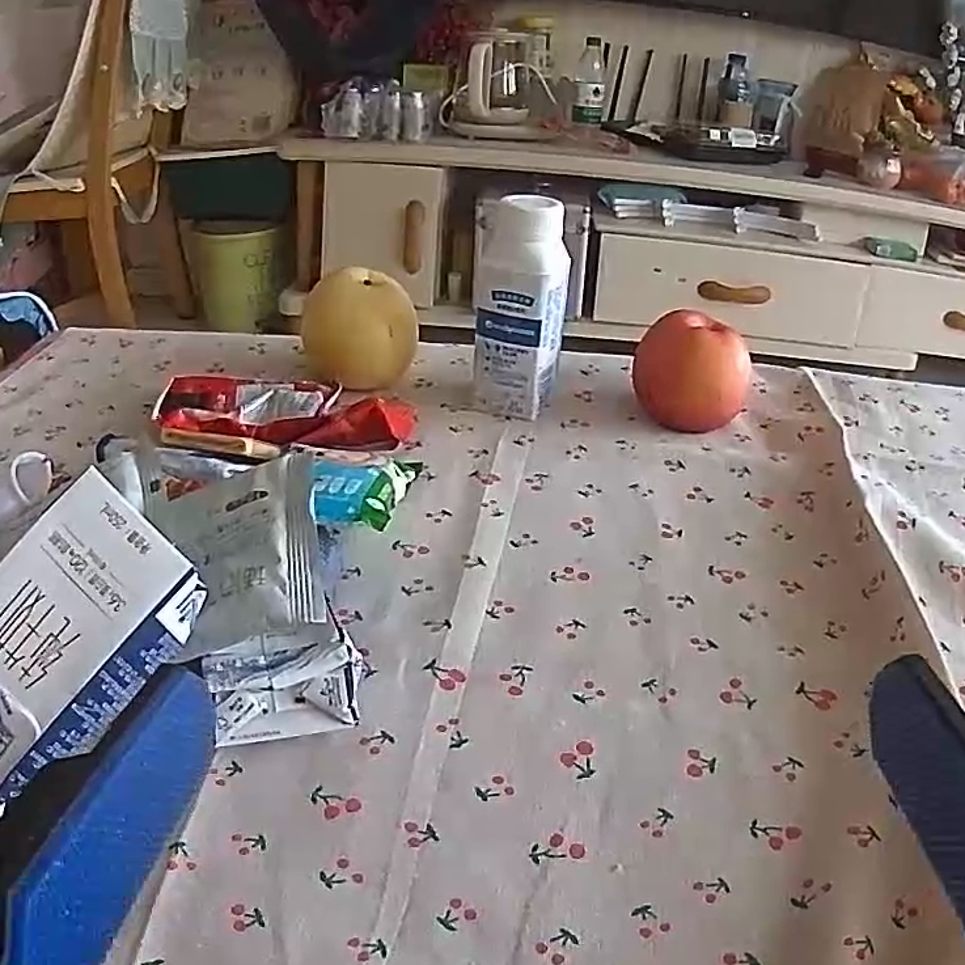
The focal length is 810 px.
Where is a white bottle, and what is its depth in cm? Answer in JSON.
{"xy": [524, 325], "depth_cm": 48.3}
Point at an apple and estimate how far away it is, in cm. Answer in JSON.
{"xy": [690, 371], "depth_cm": 49.2}
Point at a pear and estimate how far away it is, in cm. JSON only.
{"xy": [360, 327], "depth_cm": 50.2}
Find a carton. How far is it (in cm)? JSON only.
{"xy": [39, 646], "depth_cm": 21.9}
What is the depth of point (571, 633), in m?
0.34
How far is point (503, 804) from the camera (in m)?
0.26
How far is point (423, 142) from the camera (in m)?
1.46
